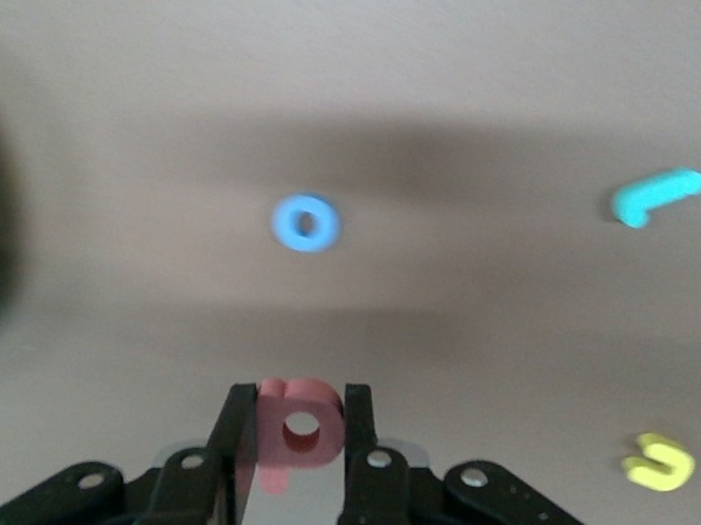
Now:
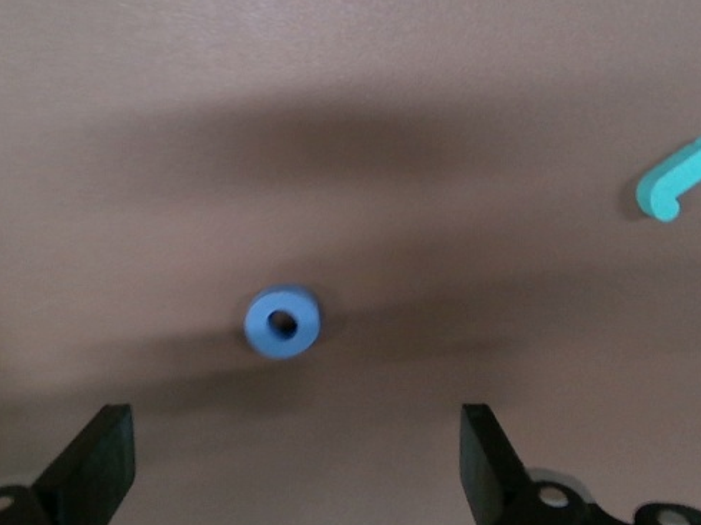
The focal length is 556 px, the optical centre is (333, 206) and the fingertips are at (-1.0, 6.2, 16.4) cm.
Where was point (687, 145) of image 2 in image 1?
[664, 171]
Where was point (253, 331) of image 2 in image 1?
[279, 219]
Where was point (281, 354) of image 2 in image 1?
[295, 245]
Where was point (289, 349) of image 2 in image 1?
[302, 245]
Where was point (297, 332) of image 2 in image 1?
[313, 234]
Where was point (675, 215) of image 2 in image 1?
[641, 224]
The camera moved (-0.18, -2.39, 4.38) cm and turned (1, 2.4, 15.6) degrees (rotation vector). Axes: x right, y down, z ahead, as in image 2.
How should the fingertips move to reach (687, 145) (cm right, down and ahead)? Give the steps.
In image 1: (664, 171)
Lens distortion: small
With the camera's turn undone = (664, 171) rotated by (-1, -2.4, -15.6) degrees = (613, 99)
Disparity in x = 613 − 687 = -74 px
Pixels from centre = 613 − 333 = 280 px
Depth = (focal length × move right − pixels from centre × move ahead) ÷ disparity = (556 × (-0.18) − 280 × 4.38) ÷ (-74) = (-100.08 − 1226.4) ÷ (-74) = -1326.48 ÷ (-74) = 17.9 cm
Right of the camera = (x − centre x) × depth ÷ focal length = (687 − 333) × 17.9 ÷ 556 = 11.4 cm
Down from the camera = (y − centre y) × depth ÷ focal length = (145 − 206) × 17.9 ÷ 556 = -2.0 cm
From the fingertips = (right, down, depth) − fingertips = (11.4, -2.0, 17.9) − (-1.0, 6.2, 16.4) = (12.4, -8.2, 1.5) cm
Between the fingers? no
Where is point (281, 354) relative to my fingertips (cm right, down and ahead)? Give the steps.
In image 1: (295, 245)
Lens distortion: small
With the camera's turn undone = (295, 245) rotated by (-1, -2.4, -15.6) degrees = (285, 267)
Disparity in y = 267 − 354 = -87 px
Pixels from centre = 267 − 206 = 61 px
Depth = (focal length × move down − pixels from centre × move ahead) ÷ disparity = (556 × (-2.39) − 61 × 4.38) ÷ (-87) = (-1328.84 − 267.18) ÷ (-87) = -1596.02 ÷ (-87) = 18.3 cm
Right of the camera = (x − centre x) × depth ÷ focal length = (281 − 333) × 18.3 ÷ 556 = -1.7 cm
Down from the camera = (y − centre y) × depth ÷ focal length = (354 − 206) × 18.3 ÷ 556 = 4.9 cm
From the fingertips = (right, down, depth) − fingertips = (-1.7, 4.9, 18.3) − (-1.0, 6.2, 16.4) = (-0.7, -1.3, 1.9) cm
Between the fingers? no
